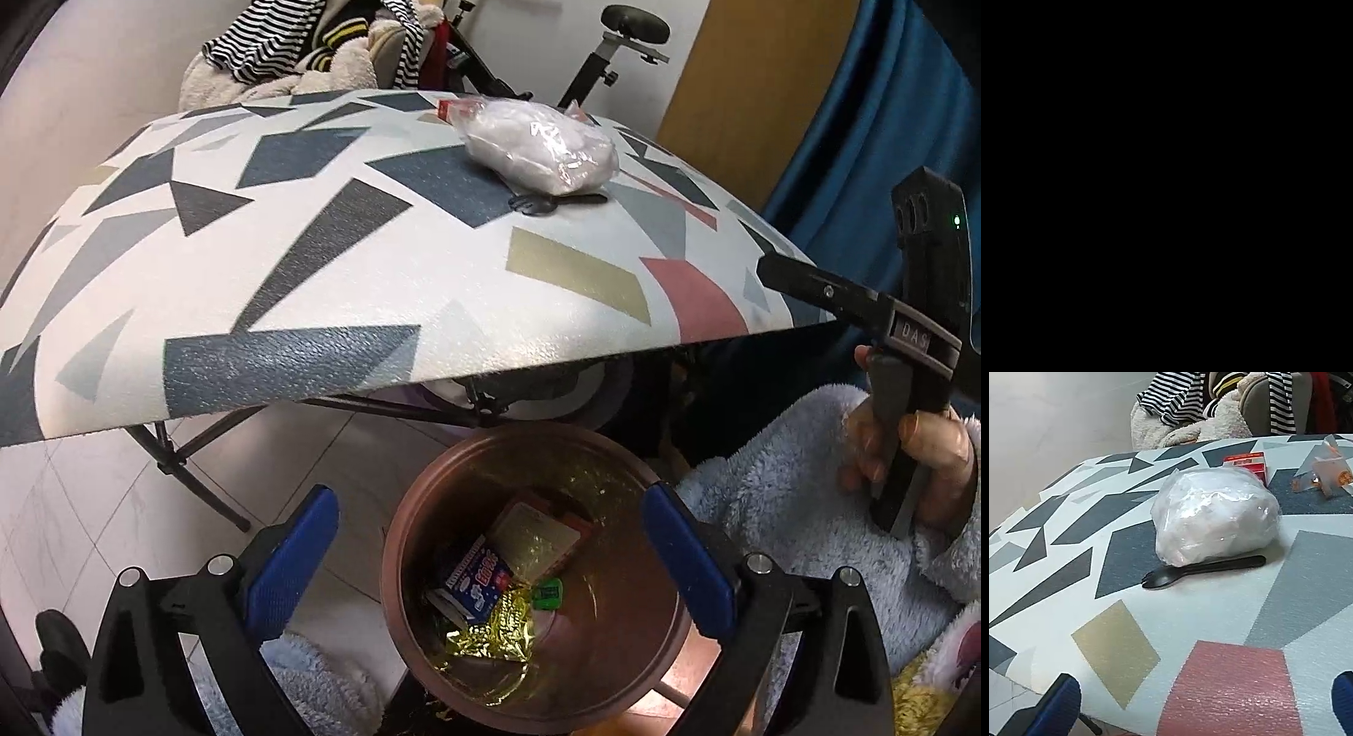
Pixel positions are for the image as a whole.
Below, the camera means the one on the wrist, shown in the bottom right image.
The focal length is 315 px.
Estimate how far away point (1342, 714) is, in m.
0.103
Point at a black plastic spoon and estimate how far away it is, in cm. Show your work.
Position in the image: (1202, 571)
Edges: (1141, 581), (1263, 555)
Apparent span = sqrt((1263 - 1141)^2 + (581 - 555)^2) = 125 px
True span: about 10.5 cm
Depth = focal length * true span / apparent span = 315 * 10.5 / 125 = 26.5 cm
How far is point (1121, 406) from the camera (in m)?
1.075
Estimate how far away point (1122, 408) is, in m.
1.080
